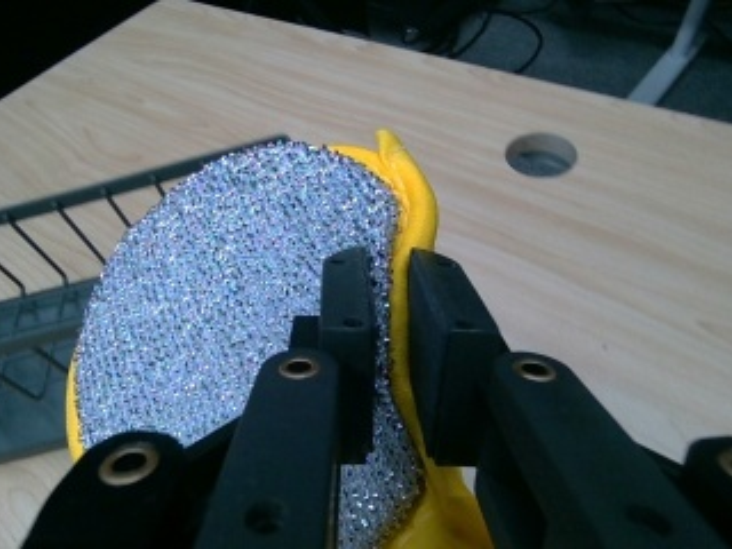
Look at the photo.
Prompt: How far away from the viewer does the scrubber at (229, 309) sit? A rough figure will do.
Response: 12 cm from the camera.

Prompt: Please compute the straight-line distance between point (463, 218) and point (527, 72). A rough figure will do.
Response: About 136 cm.

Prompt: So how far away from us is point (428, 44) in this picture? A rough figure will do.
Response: Looks like 164 cm.

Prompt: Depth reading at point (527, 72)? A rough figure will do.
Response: Estimated at 151 cm.

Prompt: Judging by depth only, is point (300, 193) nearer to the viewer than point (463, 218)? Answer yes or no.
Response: yes

